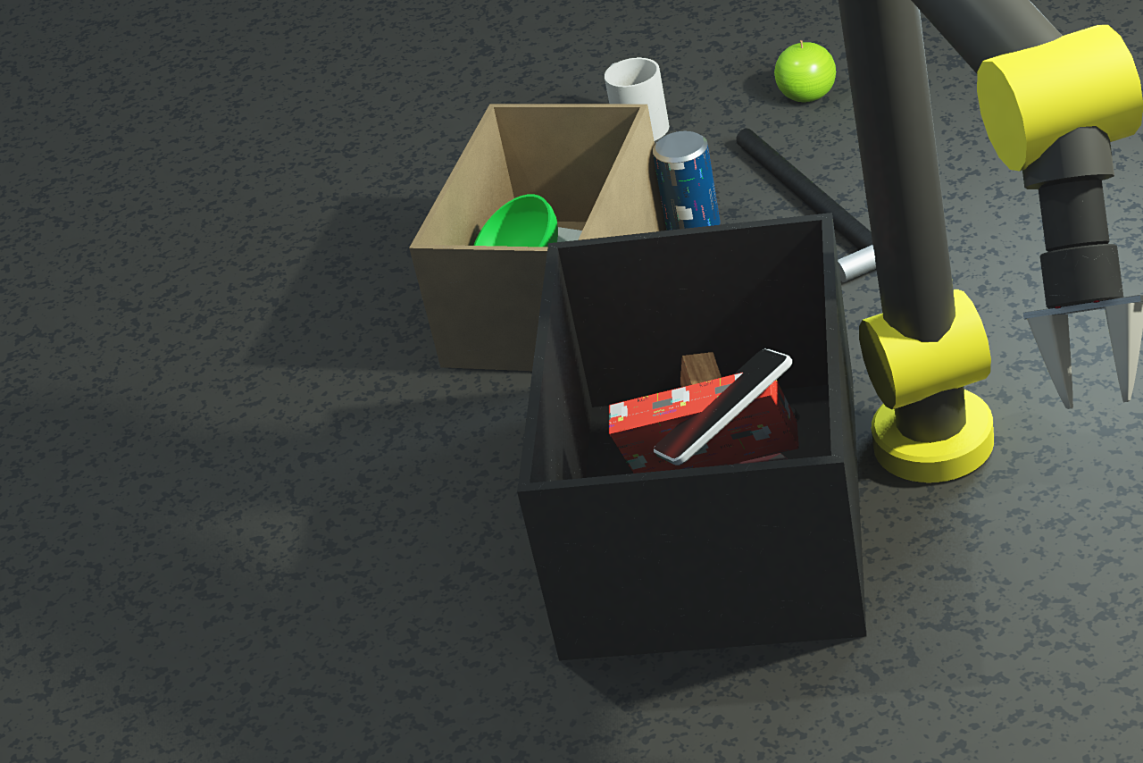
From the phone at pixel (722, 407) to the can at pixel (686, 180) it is 56 centimetres.
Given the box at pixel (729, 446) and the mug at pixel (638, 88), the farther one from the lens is the mug.
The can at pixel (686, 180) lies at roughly 268 centimetres from the camera.
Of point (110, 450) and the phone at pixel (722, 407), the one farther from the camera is point (110, 450).
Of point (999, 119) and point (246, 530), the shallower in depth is point (999, 119).
